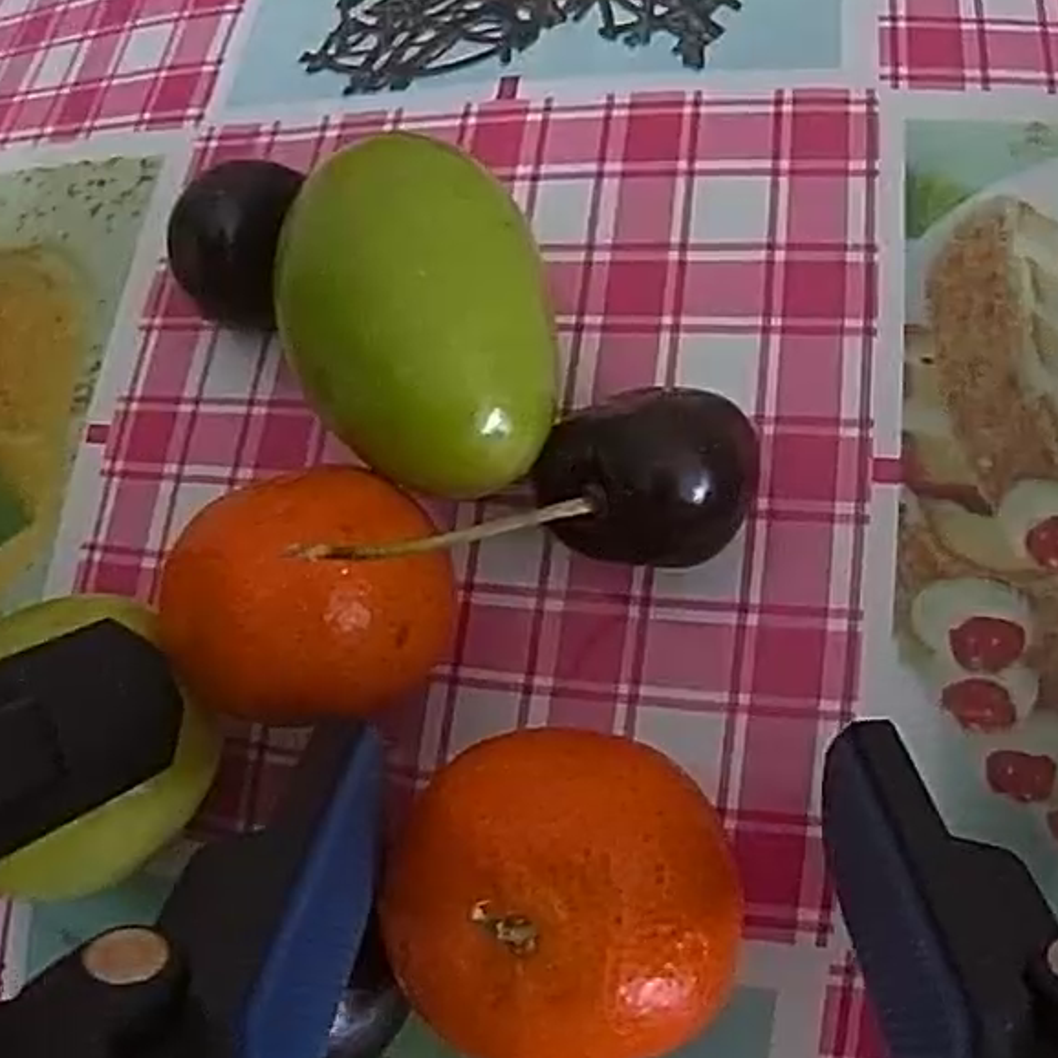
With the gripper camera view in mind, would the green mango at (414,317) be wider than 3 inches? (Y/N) N
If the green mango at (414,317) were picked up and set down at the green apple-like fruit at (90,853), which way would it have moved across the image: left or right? left
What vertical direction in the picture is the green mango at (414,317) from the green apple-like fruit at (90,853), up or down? up
